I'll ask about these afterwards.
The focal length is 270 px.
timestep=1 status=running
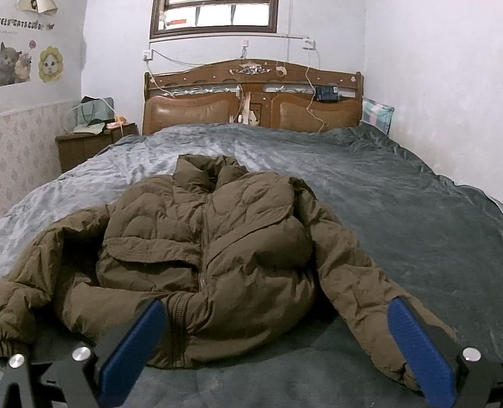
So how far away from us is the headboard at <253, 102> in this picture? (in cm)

197 cm

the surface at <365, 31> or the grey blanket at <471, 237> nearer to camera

the grey blanket at <471, 237>

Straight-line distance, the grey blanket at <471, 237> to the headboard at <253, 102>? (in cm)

177 cm

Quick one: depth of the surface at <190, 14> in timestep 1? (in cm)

188 cm

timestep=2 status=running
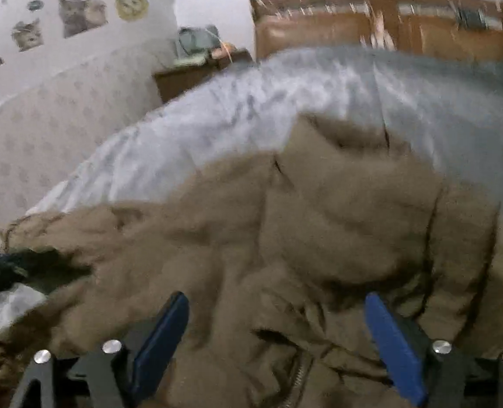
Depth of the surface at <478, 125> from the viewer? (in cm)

47 cm

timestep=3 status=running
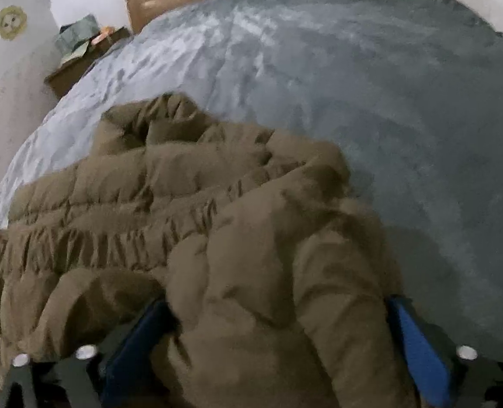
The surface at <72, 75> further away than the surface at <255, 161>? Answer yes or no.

yes

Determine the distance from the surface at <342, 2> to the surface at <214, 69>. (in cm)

72 cm

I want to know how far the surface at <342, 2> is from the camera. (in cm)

82 cm

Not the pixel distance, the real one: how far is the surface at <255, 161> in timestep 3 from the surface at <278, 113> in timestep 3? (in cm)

19 cm

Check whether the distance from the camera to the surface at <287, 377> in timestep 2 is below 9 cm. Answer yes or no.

no

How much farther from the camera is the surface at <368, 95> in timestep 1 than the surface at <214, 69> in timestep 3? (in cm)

127 cm

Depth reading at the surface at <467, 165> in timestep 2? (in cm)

36 cm

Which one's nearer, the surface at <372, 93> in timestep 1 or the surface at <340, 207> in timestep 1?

the surface at <340, 207> in timestep 1

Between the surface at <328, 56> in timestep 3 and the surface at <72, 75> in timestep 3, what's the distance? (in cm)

188 cm

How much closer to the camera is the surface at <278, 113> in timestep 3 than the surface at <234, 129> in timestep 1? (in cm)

133 cm

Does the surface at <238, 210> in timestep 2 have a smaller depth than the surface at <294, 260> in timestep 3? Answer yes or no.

no

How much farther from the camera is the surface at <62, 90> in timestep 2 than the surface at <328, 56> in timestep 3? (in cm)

74 cm

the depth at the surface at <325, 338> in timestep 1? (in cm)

30 cm

